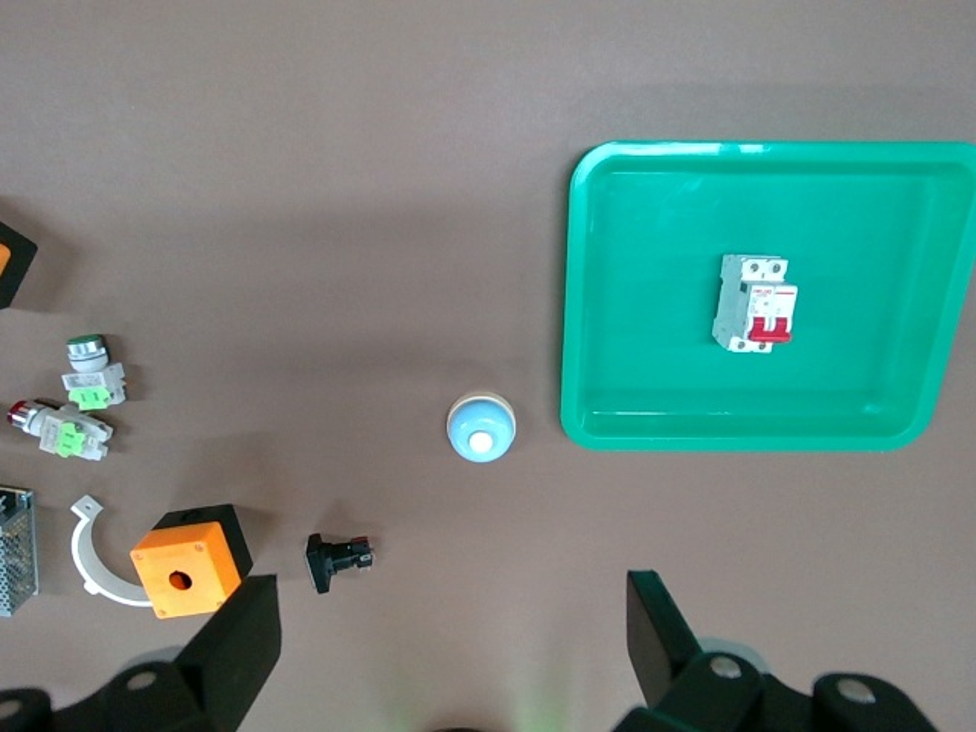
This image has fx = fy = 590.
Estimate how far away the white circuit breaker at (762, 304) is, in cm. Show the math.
Real span ≈ 5.8 cm
Edge pixels: (721, 299), (793, 309)
Span in the image = √((793 - 721)² + (309 - 299)²) = 73 px
Depth = focal length · real span / span in the image = 590 · 5.8 / 73 = 46.9 cm
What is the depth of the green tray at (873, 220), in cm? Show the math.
Real span ≈ 26.5 cm
Edge pixels: (768, 142), (768, 449)
Span in the image = 449 - 142 = 307 px
Depth = focal length · real span / span in the image = 590 · 26.5 / 307 = 50.9 cm
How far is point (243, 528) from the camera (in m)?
0.60
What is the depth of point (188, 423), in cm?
55.9
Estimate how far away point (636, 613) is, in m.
0.14
